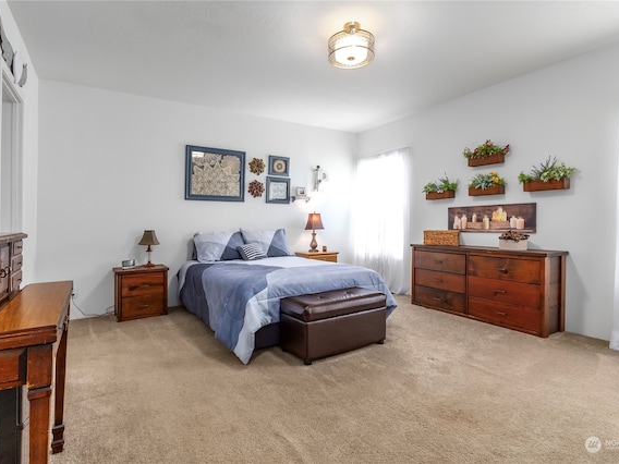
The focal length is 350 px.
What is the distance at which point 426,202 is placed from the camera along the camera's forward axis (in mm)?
4948

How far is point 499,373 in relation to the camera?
2.51 metres

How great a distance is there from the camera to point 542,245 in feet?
12.0

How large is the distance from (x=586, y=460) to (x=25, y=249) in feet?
14.9

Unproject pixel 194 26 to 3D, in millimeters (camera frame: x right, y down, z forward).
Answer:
(-922, -1651, 2841)

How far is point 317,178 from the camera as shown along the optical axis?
18.8ft

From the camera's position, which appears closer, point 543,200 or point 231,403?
point 231,403

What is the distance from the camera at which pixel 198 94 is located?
431 centimetres

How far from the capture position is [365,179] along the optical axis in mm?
5992

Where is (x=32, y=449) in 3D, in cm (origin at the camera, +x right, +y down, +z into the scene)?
(-80, 63, 104)

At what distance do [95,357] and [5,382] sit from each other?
7.05 feet

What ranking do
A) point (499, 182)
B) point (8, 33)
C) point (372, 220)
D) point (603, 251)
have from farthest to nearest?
point (372, 220) → point (499, 182) → point (603, 251) → point (8, 33)

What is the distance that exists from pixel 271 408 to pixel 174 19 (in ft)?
9.48

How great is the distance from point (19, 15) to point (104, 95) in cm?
147

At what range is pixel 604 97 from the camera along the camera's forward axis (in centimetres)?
317

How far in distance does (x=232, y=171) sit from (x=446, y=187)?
2921 millimetres

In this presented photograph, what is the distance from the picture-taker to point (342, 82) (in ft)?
12.8

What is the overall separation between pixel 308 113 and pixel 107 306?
3.63 m

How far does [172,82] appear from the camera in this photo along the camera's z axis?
12.9ft

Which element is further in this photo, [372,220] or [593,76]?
[372,220]

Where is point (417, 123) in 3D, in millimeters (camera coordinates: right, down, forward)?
(1574, -1572, 5052)

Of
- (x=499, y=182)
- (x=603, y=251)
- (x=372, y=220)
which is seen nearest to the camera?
(x=603, y=251)

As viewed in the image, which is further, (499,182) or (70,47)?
(499,182)
